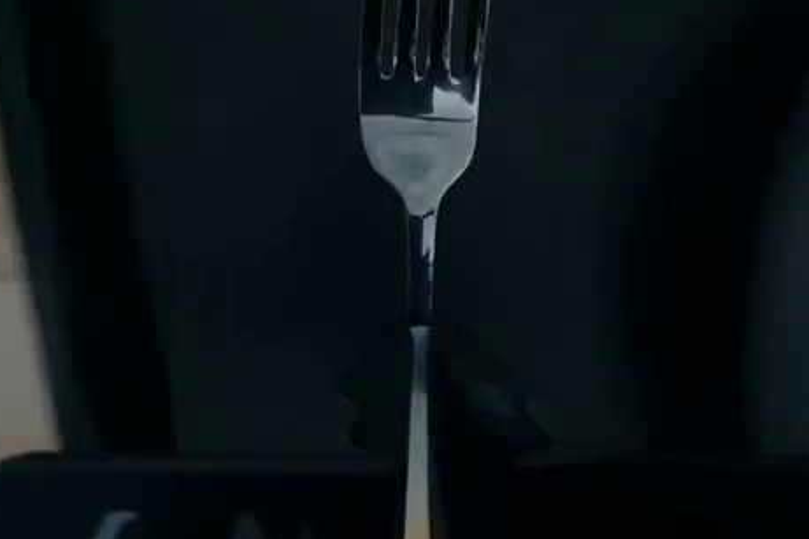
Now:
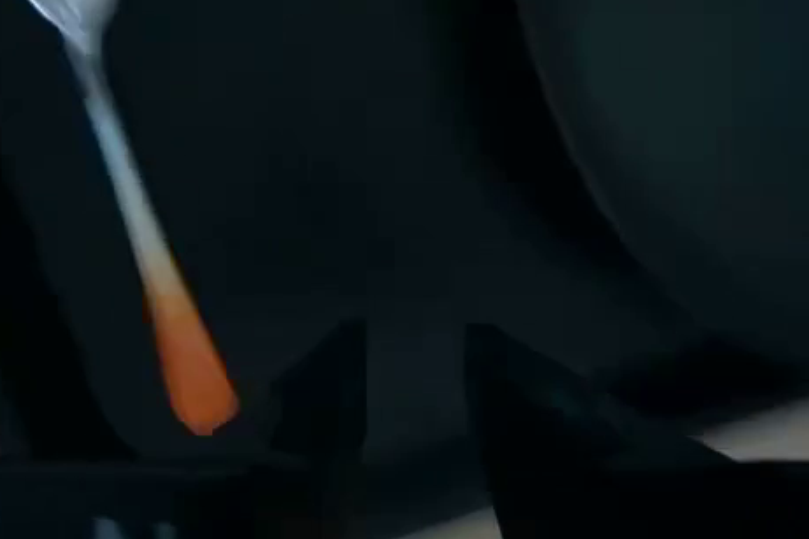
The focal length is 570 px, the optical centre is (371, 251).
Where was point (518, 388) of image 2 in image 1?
on the gripper
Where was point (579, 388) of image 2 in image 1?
on the gripper
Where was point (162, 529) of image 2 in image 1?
on the gripper
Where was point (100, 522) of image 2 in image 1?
on the gripper
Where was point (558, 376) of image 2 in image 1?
on the gripper
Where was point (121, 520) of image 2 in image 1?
on the gripper
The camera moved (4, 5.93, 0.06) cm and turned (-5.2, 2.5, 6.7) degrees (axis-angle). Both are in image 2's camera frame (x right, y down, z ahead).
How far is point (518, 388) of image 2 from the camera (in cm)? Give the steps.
Match in image 1: it moves with the camera, so can't triangulate
Depth ≈ 7.6 cm
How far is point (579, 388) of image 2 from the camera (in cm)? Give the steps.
Match in image 1: it moves with the camera, so can't triangulate
Depth ≈ 7.6 cm
